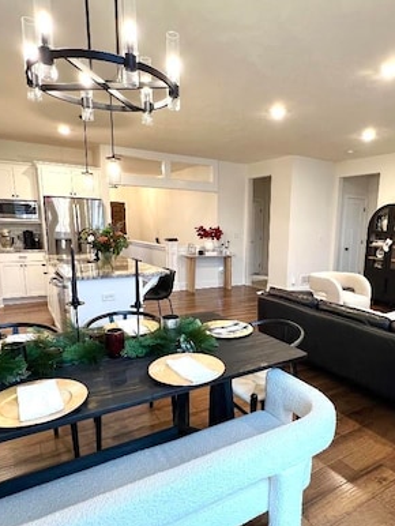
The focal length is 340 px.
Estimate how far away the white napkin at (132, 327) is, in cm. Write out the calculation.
Opposite edges: (114, 324), (145, 320)
Physical span: about 17.7 cm
Span in pixels = sqrt((145 - 114)^2 + (324 - 320)^2) = 31 px
Distance = focal length * physical span / span in pixels = 340 * 17.7 / 31 = 194.1 cm
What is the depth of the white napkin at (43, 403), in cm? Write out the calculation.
Opposite edges: (17, 405), (62, 394)
Physical span: about 16.3 cm
Span in pixels = sqrt((62 - 17)^2 + (405 - 394)^2) = 46 px
Distance = focal length * physical span / span in pixels = 340 * 16.3 / 46 = 120.5 cm
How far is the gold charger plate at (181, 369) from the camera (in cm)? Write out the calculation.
Opposite edges: (147, 369), (225, 369)
Physical span: about 34.3 cm
Span in pixels = 225 - 147 = 78 px
Distance = focal length * physical span / span in pixels = 340 * 34.3 / 78 = 149.5 cm
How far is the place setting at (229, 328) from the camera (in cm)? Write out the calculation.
Opposite edges: (205, 329), (254, 328)
Physical span: about 29.2 cm
Span in pixels = sqrt((254 - 205)^2 + (329 - 328)^2) = 49 px
Distance = focal length * physical span / span in pixels = 340 * 29.2 / 49 = 202.6 cm
